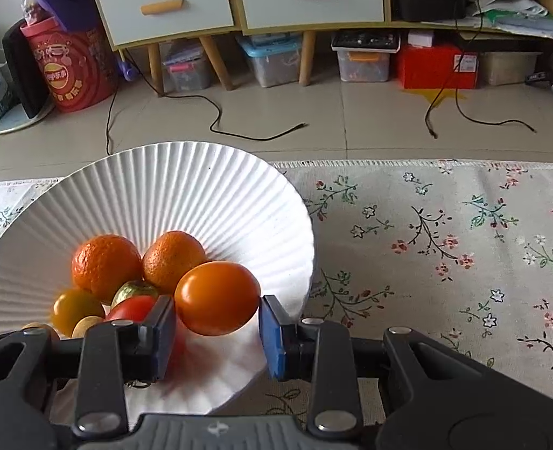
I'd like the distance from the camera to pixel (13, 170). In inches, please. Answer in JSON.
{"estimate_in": 39.3}

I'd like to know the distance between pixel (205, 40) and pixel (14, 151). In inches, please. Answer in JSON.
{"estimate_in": 27.9}

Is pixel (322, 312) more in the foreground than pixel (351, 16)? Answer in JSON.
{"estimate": true}

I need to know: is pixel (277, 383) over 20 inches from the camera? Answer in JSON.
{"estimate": false}

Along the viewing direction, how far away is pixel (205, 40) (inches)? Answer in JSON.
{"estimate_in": 39.7}

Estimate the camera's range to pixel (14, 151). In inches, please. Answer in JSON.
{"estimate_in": 42.2}

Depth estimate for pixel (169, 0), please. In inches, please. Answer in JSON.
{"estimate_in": 35.0}

